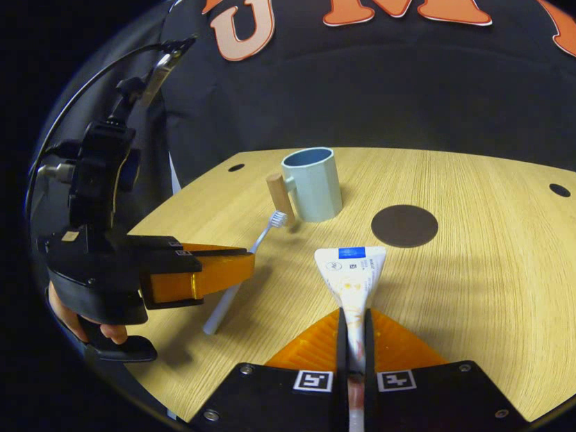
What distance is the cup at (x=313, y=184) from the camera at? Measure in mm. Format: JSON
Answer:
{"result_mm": 319}
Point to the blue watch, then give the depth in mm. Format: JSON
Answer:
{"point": null, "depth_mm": null}
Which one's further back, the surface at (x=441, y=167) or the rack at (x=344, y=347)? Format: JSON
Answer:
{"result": null}
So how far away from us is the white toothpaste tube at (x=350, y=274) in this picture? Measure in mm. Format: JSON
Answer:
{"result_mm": 142}
